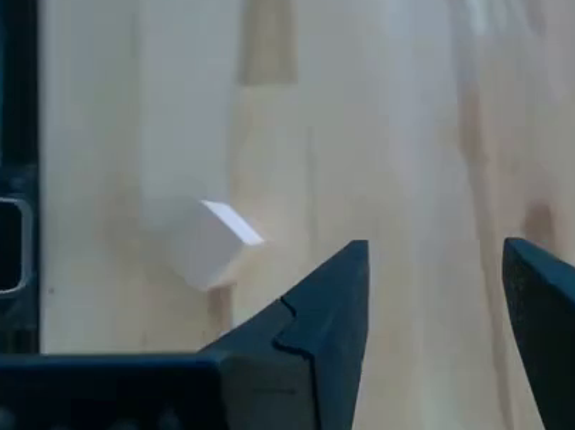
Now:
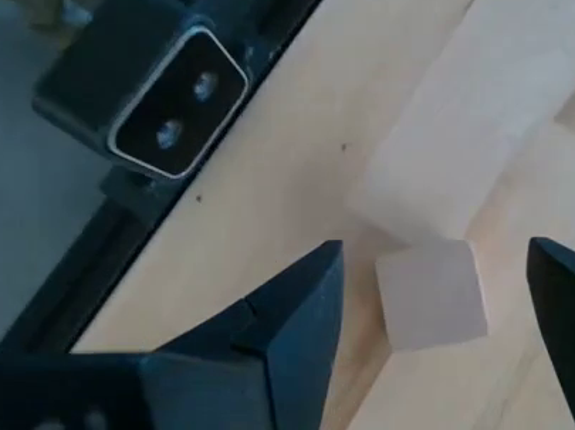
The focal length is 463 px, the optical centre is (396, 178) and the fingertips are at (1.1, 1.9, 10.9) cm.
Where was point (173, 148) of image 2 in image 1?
out of view
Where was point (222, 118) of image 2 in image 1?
[19, 235]
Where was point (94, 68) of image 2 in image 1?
out of view
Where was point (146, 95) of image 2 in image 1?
out of view
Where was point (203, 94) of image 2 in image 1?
out of view
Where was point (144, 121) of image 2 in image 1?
out of view
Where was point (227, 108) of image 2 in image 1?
[18, 227]
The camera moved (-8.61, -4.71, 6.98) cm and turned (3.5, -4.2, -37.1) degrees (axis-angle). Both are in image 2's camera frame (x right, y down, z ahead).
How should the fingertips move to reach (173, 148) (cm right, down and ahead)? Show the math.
In image 1: out of view, so can't triangulate
Estimated depth ≈ 14.4 cm
Right of the camera = (x − centre x) × depth ÷ focal length = (173 − 396) × 14.4 ÷ 463 = -6.9 cm
Down from the camera = (y − centre y) × depth ÷ focal length = (148 − 178) × 14.4 ÷ 463 = -0.9 cm
From the fingertips = (right, down, depth) − fingertips = (-6.9, -0.9, 14.4) − (1.1, 1.9, 10.9) = (-8.0, -2.8, 3.5) cm
Between the fingers? no
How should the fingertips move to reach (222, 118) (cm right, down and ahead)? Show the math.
In image 1: (19, 235)
Lens distortion: small
Corrected for the turn = (19, 235) rotated by (-3.5, 4.2, 37.1) degrees = (103, 43)
Shift in x = 103 − 222 = -119 px
Pixels from centre = 103 − 396 = -293 px
Depth = (focal length × move right − pixels from centre × move ahead) ÷ shift = (463 × (-8.61) − (-293) × 6.98) ÷ (-119) = (-3986.43 − (-2045.14)) ÷ (-119) = -1941.29 ÷ (-119) = 16.3 cm
Right of the camera = (x − centre x) × depth ÷ focal length = (222 − 396) × 16.3 ÷ 463 = -6.1 cm
Down from the camera = (y − centre y) × depth ÷ focal length = (118 − 178) × 16.3 ÷ 463 = -2.1 cm
From the fingertips = (right, down, depth) − fingertips = (-6.1, -2.1, 16.3) − (1.1, 1.9, 10.9) = (-7.2, -4.0, 5.4) cm
Between the fingers? no
